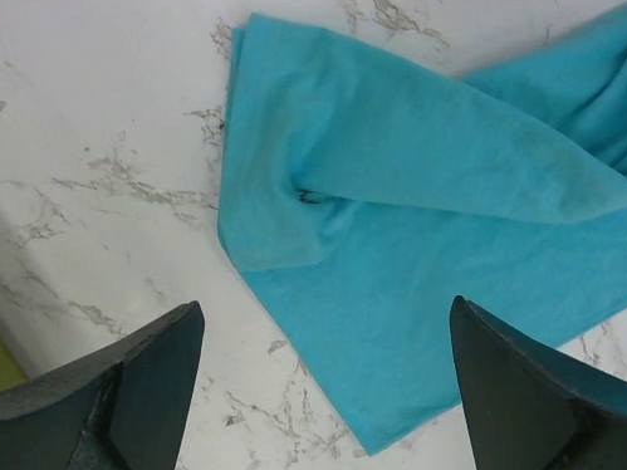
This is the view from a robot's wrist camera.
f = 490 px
In the real scene, the surface at 246,324 and the surface at 476,358 are separated by 21.3 cm, point to point.
The surface at 534,388 and the surface at 599,302 are 22.4 cm apart.
Measured in 3D, the distance from the surface at 363,284 to the surface at 241,226 is 8.0 cm.
The range from the camera to the surface at 363,284 is 29.5 cm.
The surface at 476,358 appears at a camera distance of 12.1 cm.
